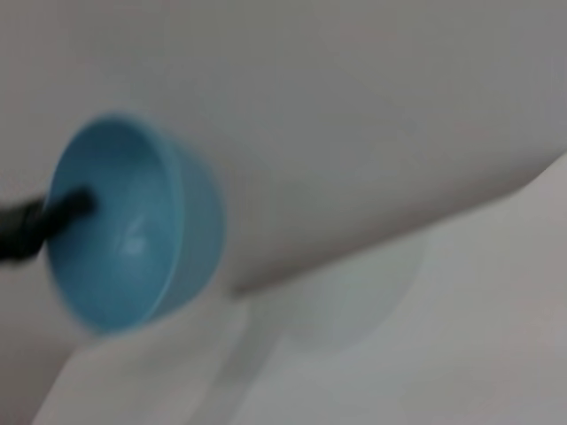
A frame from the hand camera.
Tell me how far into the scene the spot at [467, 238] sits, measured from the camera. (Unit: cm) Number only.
39.1
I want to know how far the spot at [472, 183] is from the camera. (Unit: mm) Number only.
438
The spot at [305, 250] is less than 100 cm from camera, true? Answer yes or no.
Yes.
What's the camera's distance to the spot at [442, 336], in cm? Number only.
34.9
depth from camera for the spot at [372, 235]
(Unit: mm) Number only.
508
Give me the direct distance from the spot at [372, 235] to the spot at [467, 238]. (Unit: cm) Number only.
12.7
